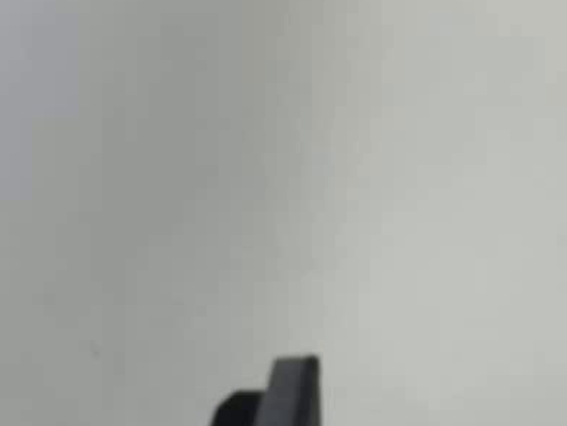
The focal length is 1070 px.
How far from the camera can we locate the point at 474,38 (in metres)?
0.693

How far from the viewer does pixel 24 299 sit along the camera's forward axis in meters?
0.714

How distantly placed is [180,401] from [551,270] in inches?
11.13

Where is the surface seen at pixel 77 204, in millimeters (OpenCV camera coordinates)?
(-128, -4, 695)

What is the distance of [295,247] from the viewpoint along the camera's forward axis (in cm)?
72.8

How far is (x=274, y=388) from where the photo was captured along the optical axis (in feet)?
0.479

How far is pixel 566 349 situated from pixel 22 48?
1.435 feet

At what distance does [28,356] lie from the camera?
0.726m

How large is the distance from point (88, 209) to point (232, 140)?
0.101m

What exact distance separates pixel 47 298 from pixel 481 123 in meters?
0.309

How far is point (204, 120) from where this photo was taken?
0.686 meters

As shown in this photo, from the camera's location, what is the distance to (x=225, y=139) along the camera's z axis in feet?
2.271

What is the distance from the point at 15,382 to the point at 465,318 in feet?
1.029

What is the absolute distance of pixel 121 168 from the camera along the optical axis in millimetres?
689

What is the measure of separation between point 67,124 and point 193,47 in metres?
0.089

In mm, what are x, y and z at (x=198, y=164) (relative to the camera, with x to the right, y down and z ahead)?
(-52, -30, 696)

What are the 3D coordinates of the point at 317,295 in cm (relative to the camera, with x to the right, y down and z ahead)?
(2.4, 5.8, 74.3)

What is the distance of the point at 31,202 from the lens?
69.0 centimetres
